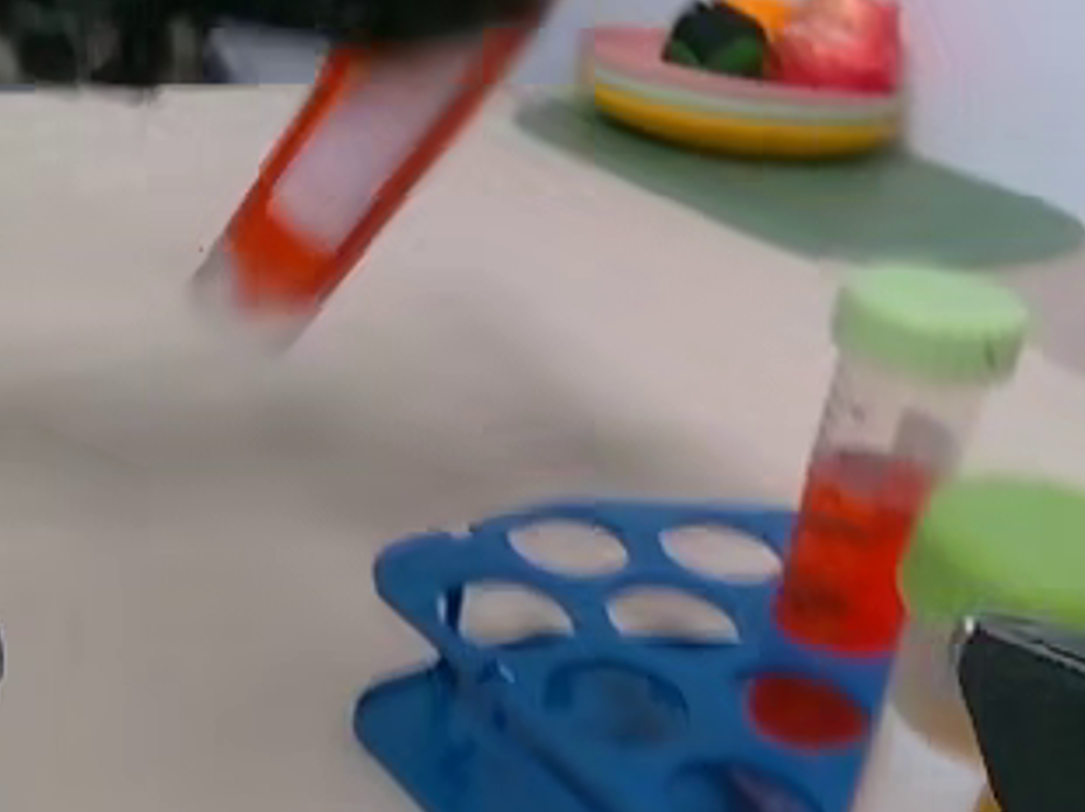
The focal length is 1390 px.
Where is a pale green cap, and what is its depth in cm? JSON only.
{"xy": [925, 323], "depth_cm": 25.0}
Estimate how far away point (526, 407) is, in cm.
48.1
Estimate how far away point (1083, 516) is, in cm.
18.3
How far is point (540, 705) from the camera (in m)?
0.27
